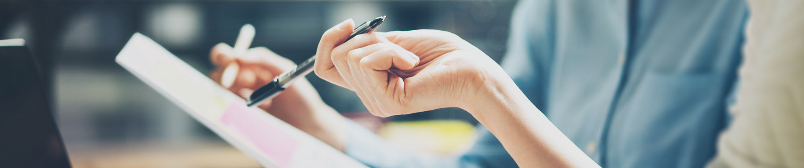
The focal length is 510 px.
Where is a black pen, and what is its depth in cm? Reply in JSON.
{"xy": [301, 69], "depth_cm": 39.2}
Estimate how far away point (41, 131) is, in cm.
44.6
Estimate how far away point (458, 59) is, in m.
0.338
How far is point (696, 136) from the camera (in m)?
0.513
